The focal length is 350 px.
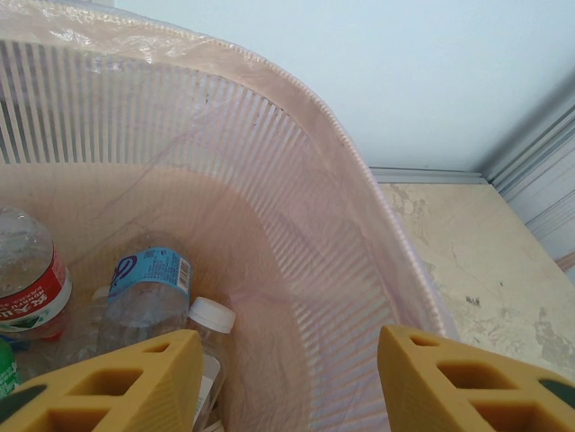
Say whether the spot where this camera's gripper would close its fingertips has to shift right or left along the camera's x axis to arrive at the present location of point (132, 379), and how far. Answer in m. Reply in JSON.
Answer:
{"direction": "left", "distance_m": 0.032}

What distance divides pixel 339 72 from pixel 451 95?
281 mm

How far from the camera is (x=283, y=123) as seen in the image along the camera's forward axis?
230 millimetres

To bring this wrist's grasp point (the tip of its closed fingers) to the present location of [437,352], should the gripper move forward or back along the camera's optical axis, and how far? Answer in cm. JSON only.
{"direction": "back", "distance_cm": 2.0}

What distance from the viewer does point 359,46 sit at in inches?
21.92

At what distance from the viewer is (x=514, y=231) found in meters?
0.779

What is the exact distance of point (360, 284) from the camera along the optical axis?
179 mm

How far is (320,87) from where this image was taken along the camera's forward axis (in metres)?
0.600

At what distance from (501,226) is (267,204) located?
717 mm

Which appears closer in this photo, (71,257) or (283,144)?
(283,144)

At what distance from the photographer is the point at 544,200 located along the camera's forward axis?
83.7cm

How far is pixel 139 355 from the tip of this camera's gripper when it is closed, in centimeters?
3.7

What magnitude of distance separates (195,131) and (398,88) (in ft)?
1.699

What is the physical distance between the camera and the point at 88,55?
0.189 m

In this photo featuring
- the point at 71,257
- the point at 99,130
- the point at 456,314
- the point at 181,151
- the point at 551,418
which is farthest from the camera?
the point at 456,314

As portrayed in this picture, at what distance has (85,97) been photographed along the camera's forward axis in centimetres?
20.8

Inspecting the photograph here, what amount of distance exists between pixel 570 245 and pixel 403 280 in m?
0.878

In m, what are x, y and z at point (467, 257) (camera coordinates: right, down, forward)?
(0.350, 0.084, 0.662)

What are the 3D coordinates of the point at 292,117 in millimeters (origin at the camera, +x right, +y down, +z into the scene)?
(5, -62, 225)

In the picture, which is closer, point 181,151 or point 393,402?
point 393,402

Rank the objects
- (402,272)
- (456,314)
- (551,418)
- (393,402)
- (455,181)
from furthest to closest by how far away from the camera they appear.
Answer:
(455,181) → (456,314) → (402,272) → (393,402) → (551,418)

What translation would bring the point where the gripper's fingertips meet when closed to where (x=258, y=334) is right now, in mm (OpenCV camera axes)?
(-22, 63, 190)

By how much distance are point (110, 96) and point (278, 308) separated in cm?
17.9

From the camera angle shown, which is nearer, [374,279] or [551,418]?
[551,418]

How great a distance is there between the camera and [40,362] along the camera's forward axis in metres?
0.291

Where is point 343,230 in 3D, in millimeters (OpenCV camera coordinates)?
(33, 9, 191)

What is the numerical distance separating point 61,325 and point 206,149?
0.637 feet
